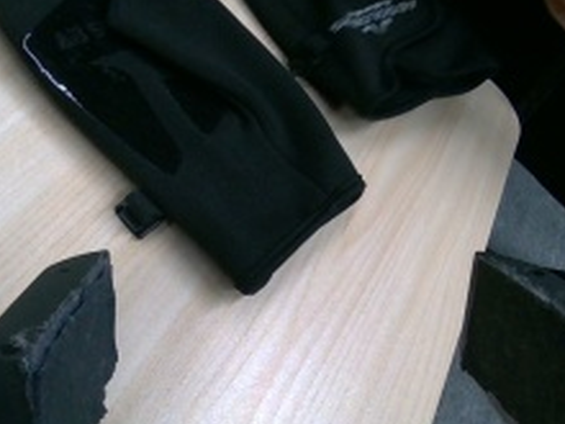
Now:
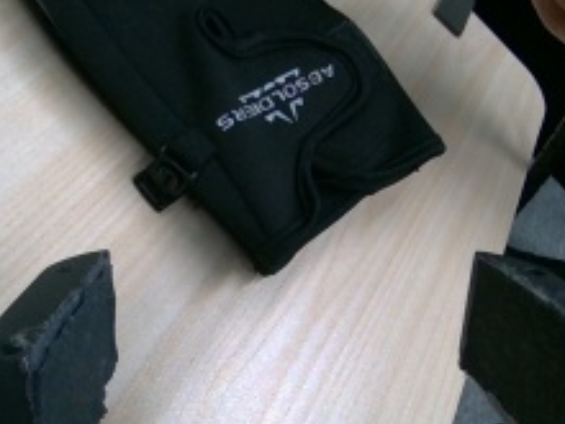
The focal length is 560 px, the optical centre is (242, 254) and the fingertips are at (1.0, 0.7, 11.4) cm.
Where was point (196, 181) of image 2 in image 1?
[172, 209]
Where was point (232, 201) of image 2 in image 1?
[208, 227]
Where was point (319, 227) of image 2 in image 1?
[288, 251]
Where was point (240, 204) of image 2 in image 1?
[218, 229]
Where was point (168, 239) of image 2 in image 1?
[152, 263]
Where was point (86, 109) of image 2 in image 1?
[67, 147]
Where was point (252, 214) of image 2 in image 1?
[229, 239]
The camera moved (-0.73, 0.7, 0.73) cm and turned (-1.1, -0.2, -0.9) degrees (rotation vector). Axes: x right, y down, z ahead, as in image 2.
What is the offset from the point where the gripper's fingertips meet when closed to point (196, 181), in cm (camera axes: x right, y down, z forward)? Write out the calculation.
Match in image 1: (172, 209)
Lens distortion: small
With the camera's turn undone = (172, 209) rotated by (1.1, 0.2, 0.9) degrees = (175, 197)
Parallax in x = 175 - 196 = -21 px
Pixels from centre = 175 - 242 = -67 px
Depth = (focal length * move right - pixels from centre * move ahead) / parallax = (560 * (-0.73) - (-67) * 0.73) / (-21) = (-408.8 - (-48.91)) / (-21) = -359.89 / (-21) = 17.1 cm
Right of the camera = (x - centre x) * depth / focal length = (196 - 242) * 17.1 / 560 = -1.4 cm
Down from the camera = (y - centre y) * depth / focal length = (181 - 254) * 17.1 / 560 = -2.2 cm
From the fingertips = (right, down, depth) - fingertips = (-1.4, -2.2, 17.1) - (1.0, 0.7, 11.4) = (-2.4, -2.9, 5.7) cm
Is that point where the fingertips would close? no
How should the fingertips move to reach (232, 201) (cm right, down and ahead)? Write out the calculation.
Match in image 1: (208, 227)
Lens distortion: small
With the camera's turn undone = (208, 227) rotated by (1.1, 0.2, 0.9) degrees = (210, 216)
Parallax in x = 210 - 232 = -22 px
Pixels from centre = 210 - 242 = -32 px
Depth = (focal length * move right - pixels from centre * move ahead) / parallax = (560 * (-0.73) - (-32) * 0.73) / (-22) = (-408.8 - (-23.36)) / (-22) = -385.44 / (-22) = 17.5 cm
Right of the camera = (x - centre x) * depth / focal length = (232 - 242) * 17.5 / 560 = -0.3 cm
Down from the camera = (y - centre y) * depth / focal length = (201 - 254) * 17.5 / 560 = -1.7 cm
From the fingertips = (right, down, depth) - fingertips = (-0.3, -1.7, 17.5) - (1.0, 0.7, 11.4) = (-1.3, -2.4, 6.1) cm
Is that point where the fingertips would close? no
